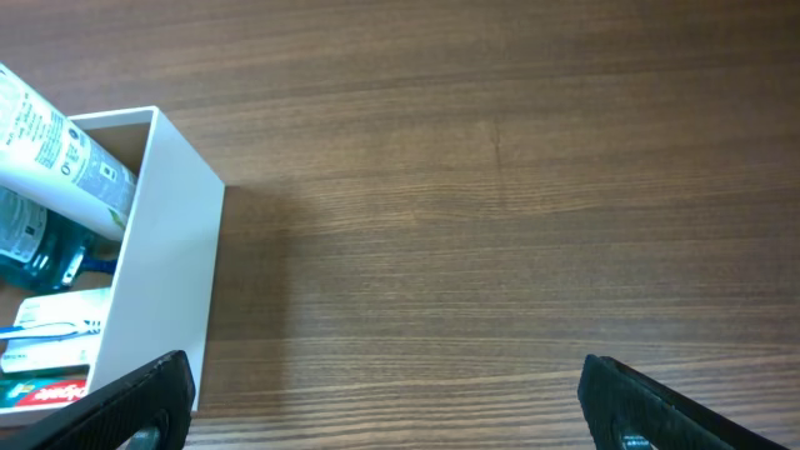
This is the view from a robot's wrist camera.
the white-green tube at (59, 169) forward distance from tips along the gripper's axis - 0.157 metres.
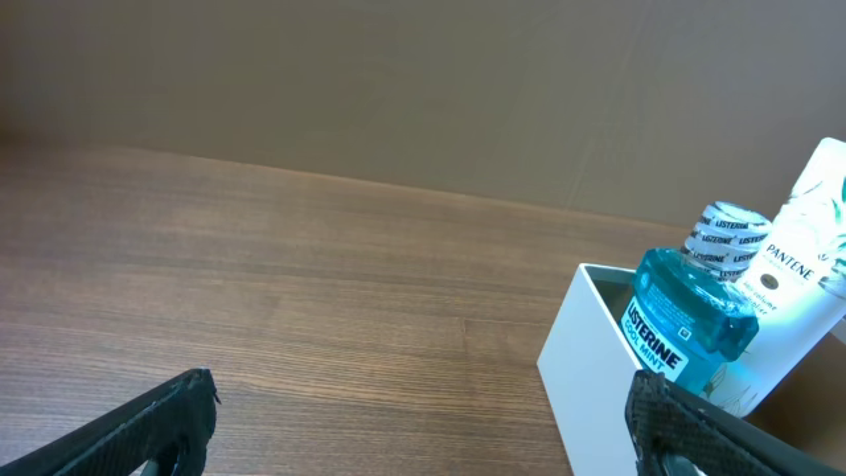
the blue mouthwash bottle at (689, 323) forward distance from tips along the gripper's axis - 0.122 metres.
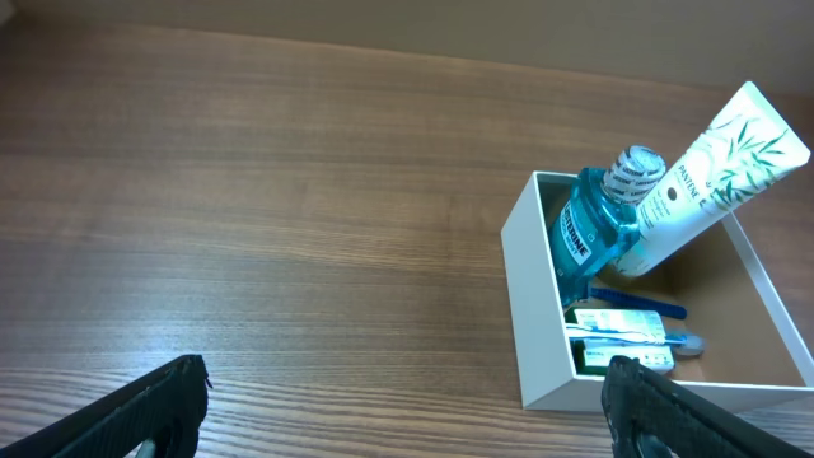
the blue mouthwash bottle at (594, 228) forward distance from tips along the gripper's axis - 0.222 metres.
